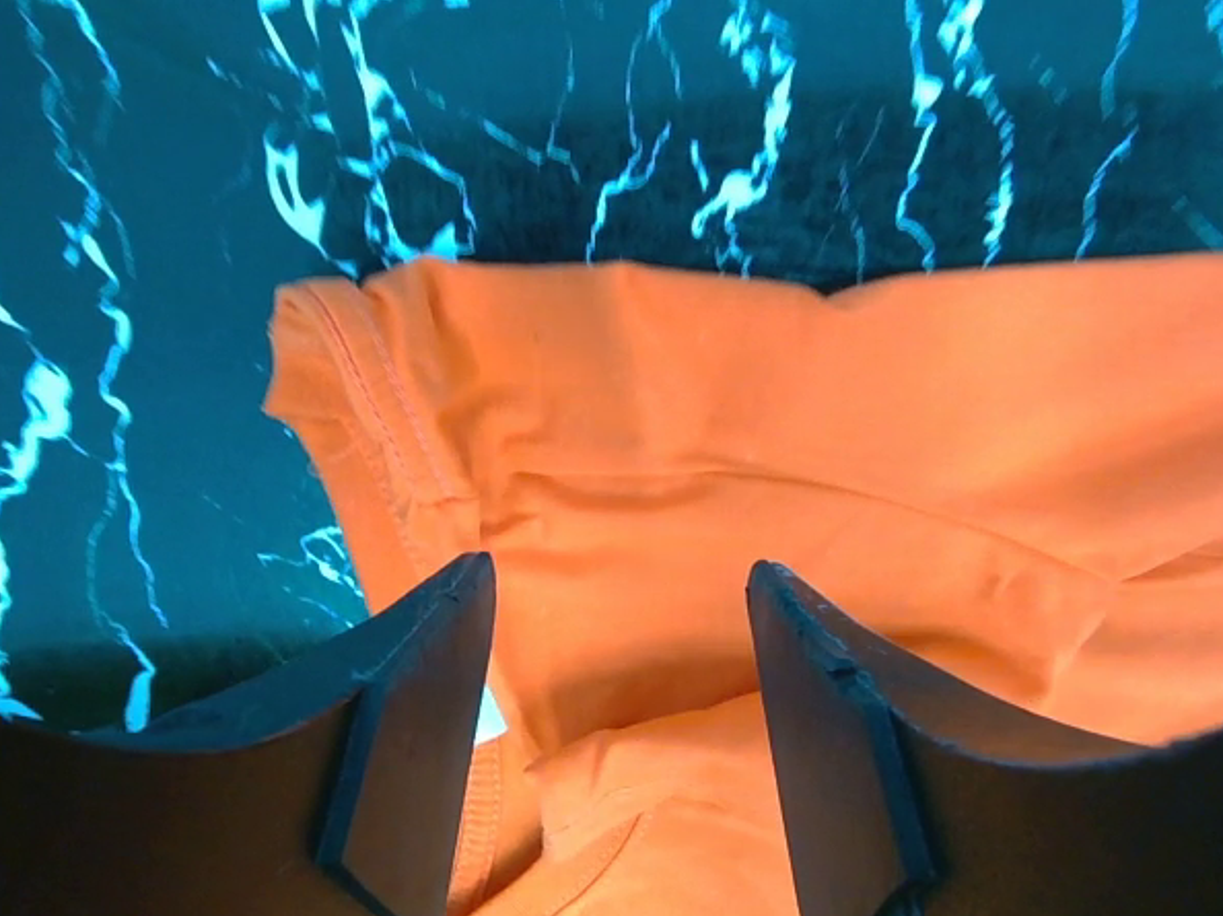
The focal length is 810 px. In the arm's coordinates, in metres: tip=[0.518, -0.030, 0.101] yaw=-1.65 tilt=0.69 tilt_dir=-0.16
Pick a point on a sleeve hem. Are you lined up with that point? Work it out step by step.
Sleeve hem: at (351, 398)
Where the gripper would land, going straight down: (603, 492)
Gap right in the picture ≈ -0.062 m
Gap up in the picture ≈ 0.029 m
Picture right, in the arm's axes = (cos(yaw), sin(yaw)) = (cos(-1.65), sin(-1.65)) = (-0.079, -0.997)
Picture up, in the arm's axes = (-sin(yaw), cos(yaw)) = (0.997, -0.079)
Move = gap right · picture right + gap up · picture up = -0.062 · (-0.079, -0.997) + 0.029 · (0.997, -0.079) = (0.034, 0.060) m
Target = tip + move = (0.518, -0.030) + (0.034, 0.060) = (0.552, 0.030) m
Distance to move = √(0.034² + 0.060²) = 0.069 m
Lined up (within 0.02 m)? 0.069 ≥ 0.02, so no
